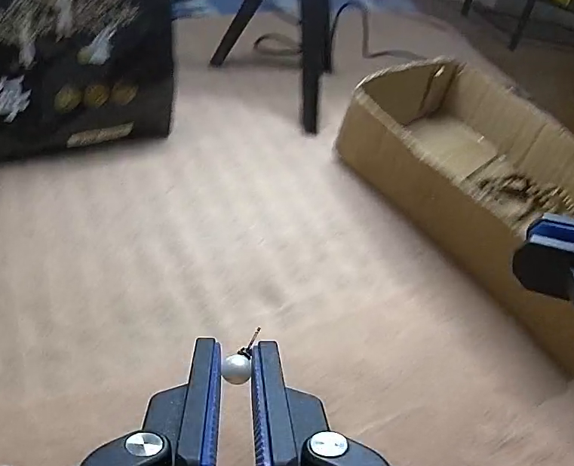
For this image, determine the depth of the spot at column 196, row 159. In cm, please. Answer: 33.4 centimetres
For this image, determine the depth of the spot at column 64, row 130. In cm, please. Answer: 29.8 centimetres
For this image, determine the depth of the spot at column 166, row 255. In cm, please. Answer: 27.0 centimetres
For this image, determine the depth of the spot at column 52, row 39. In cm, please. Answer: 26.2 centimetres
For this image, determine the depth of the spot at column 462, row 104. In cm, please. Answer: 42.2 centimetres
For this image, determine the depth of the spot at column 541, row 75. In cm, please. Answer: 157.7 centimetres
